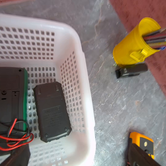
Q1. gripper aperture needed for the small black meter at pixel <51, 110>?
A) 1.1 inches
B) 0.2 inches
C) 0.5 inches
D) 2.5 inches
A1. D) 2.5 inches

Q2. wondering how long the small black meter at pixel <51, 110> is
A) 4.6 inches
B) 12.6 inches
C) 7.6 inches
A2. A) 4.6 inches

